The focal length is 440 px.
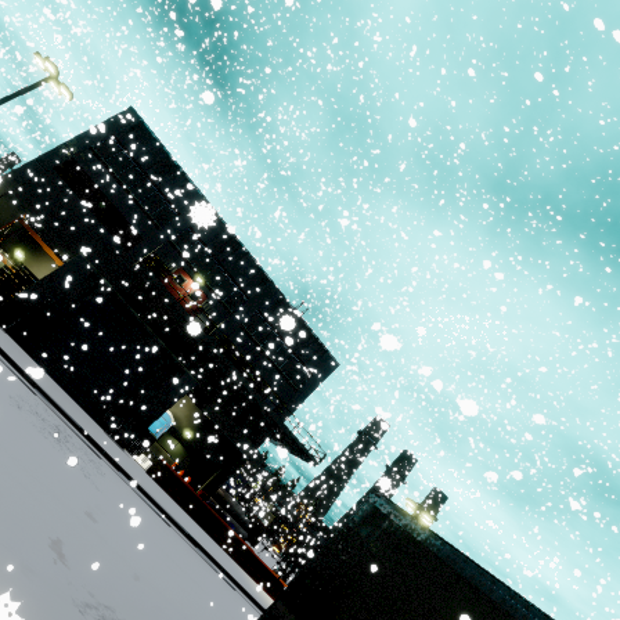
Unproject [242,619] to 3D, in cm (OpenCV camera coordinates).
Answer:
(-247, 1152, 1655)

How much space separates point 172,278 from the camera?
1281 inches

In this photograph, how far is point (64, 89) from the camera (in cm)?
2329

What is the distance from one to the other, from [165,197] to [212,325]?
10.0 m

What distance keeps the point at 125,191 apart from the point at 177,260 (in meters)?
5.91

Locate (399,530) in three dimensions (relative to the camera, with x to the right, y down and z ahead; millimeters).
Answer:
(1346, 3303, 6558)

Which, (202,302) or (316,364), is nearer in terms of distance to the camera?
(202,302)

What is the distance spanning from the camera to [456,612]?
4941 millimetres

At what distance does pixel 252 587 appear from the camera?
22.5m

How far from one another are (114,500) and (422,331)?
12686mm

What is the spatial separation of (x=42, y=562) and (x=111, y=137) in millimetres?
28306

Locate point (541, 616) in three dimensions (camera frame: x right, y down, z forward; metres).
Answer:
(2.34, 3.09, 4.35)

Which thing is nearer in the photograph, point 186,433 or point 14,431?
point 14,431

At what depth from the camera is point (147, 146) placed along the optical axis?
32756 millimetres

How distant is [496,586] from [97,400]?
879 inches

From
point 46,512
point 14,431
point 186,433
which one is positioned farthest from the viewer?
point 186,433

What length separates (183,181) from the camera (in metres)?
33.5

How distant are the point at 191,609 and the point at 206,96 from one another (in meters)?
13.0

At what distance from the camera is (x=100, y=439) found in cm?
1986

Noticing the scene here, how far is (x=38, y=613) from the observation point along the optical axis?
20.7ft

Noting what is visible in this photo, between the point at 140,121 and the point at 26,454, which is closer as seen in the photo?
the point at 26,454

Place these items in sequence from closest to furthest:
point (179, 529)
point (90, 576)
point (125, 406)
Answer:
point (90, 576) < point (179, 529) < point (125, 406)

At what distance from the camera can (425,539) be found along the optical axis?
6078 millimetres
